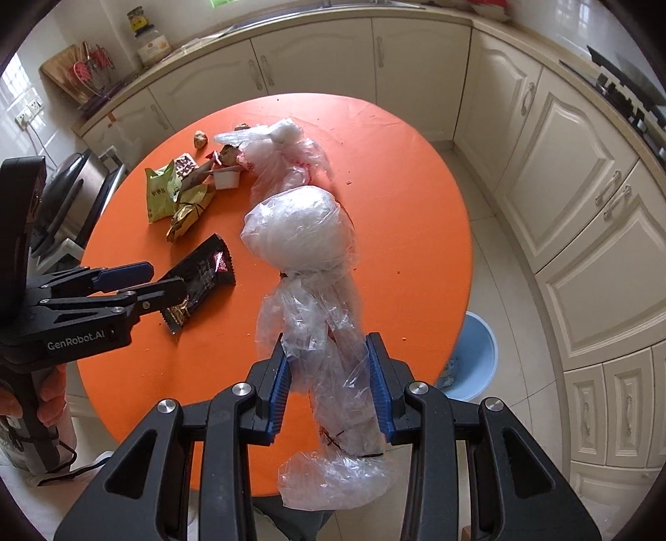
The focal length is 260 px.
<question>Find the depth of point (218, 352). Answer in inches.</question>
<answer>It's roughly 7.7 inches from the lens.</answer>
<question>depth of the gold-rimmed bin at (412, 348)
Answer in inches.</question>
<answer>No gold-rimmed bin in view, so I can't say.</answer>
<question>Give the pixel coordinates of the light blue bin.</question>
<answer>(474, 353)</answer>
